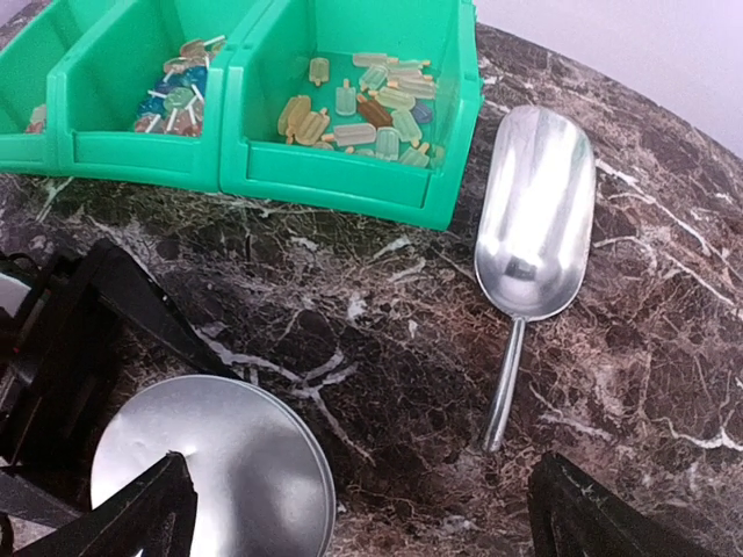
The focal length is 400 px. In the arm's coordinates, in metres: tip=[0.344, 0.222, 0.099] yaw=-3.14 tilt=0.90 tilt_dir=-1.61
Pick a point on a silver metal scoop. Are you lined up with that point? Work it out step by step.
Silver metal scoop: pixel (532, 246)
Going straight down, the gripper lands at: (352, 471)
Offset right in the image ≈ 0.089 m
Offset up in the image ≈ 0.104 m
Image right, in the arm's axes = (cos(yaw), sin(yaw)) = (cos(-3.14), sin(-3.14)) = (-1.000, -0.002)
Image up, in the arm's axes = (-sin(yaw), cos(yaw)) = (0.002, -1.000)
Move = offset right × image right + offset up × image up = 0.089 × (-1.000, -0.002) + 0.104 × (0.002, -1.000) = (-0.089, -0.104) m
Target = tip + move = (0.344, 0.222) + (-0.089, -0.104) = (0.255, 0.118) m
Length of the move = √((-0.089)² + (-0.104)²) = 0.137 m
Lined up (within 0.02 m)? 0.137 ≥ 0.02, so no
